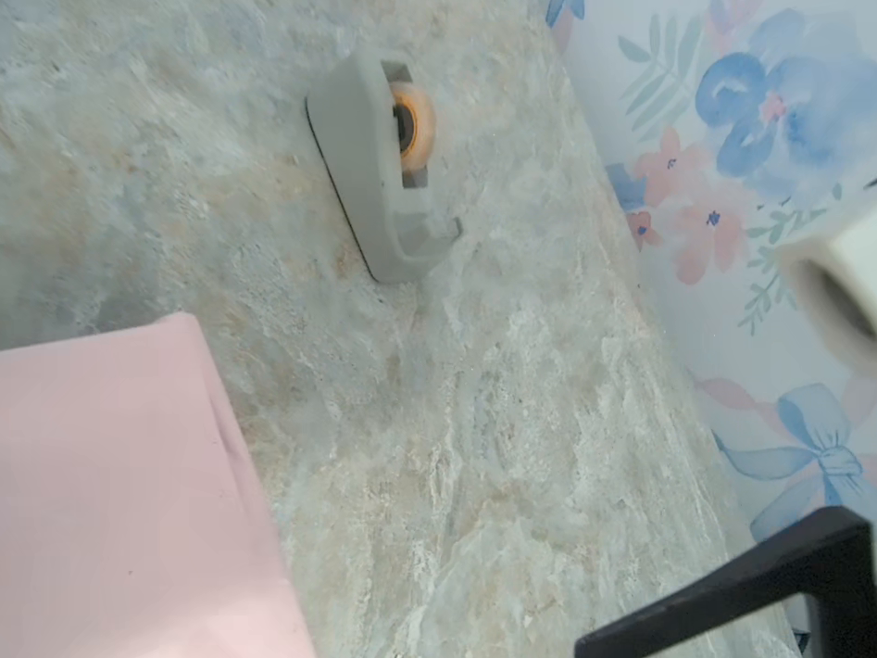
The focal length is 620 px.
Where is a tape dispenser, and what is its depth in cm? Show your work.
Pixel: (379, 180)
Opposite edges: (333, 186), (433, 146)
Apparent span = sqrt((433 - 333)^2 + (186 - 146)^2) = 108 px
Real span ≈ 6.1 cm
Depth = focal length * real span / apparent span = 620 * 6.1 / 108 = 35.0 cm
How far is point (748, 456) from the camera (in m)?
0.629
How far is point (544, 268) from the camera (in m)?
0.493
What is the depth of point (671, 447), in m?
0.537
